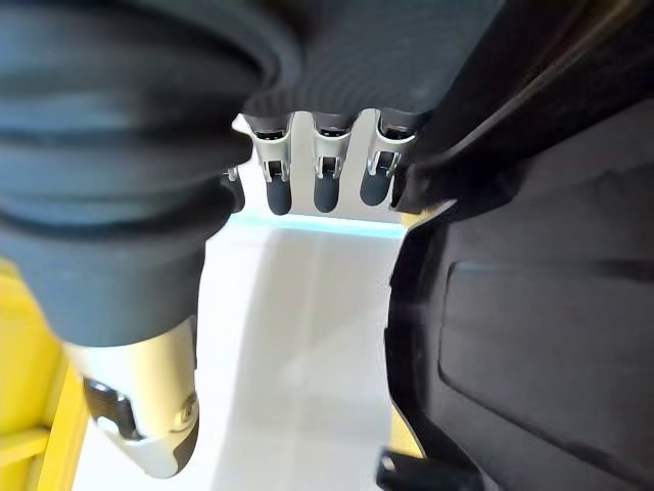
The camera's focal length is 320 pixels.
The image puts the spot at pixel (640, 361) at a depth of 8.2 centimetres.
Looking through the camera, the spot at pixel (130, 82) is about 4.4 centimetres away.
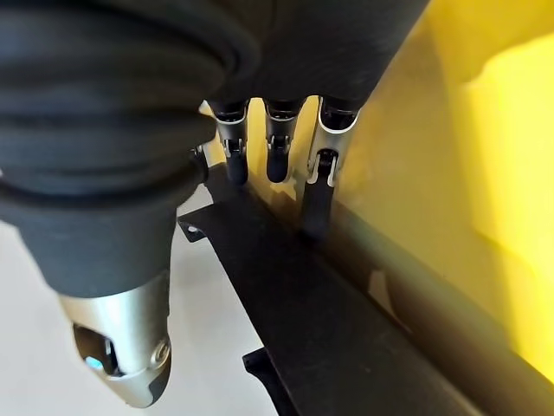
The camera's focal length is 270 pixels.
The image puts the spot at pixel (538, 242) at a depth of 7.2 centimetres.
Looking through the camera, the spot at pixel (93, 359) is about 8.0 centimetres away.
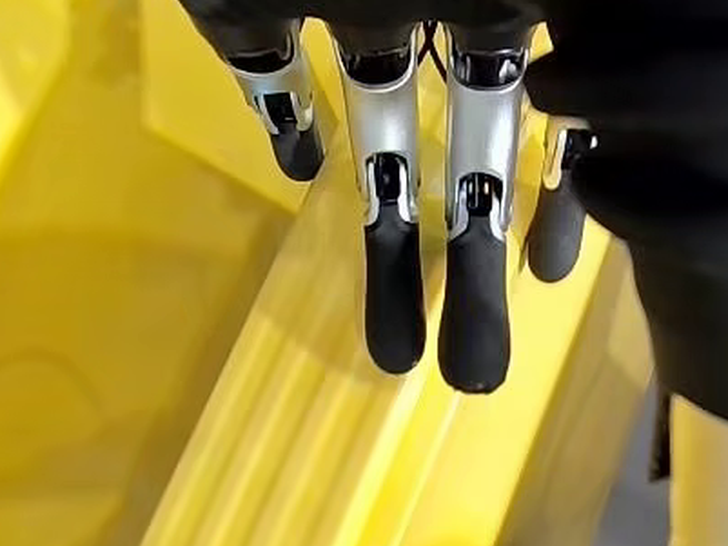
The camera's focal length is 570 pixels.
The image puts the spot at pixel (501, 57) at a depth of 10.9 centimetres.
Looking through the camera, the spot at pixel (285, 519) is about 13.1 centimetres away.
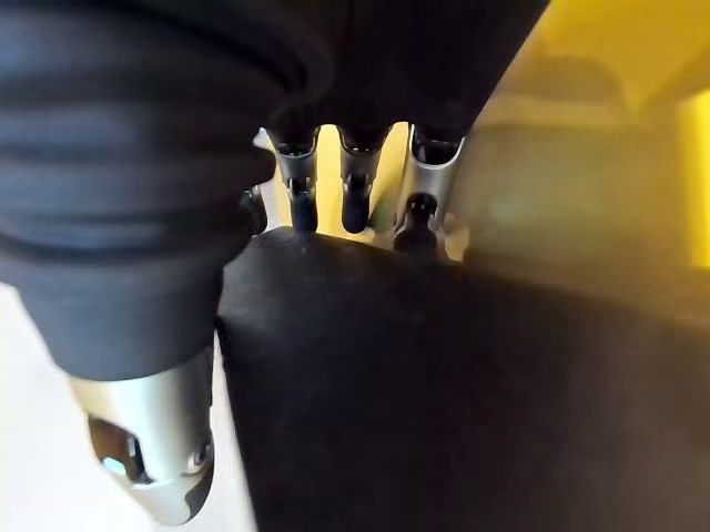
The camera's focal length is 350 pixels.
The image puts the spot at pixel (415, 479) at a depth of 6.6 centimetres.
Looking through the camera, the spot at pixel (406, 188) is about 13.0 centimetres away.
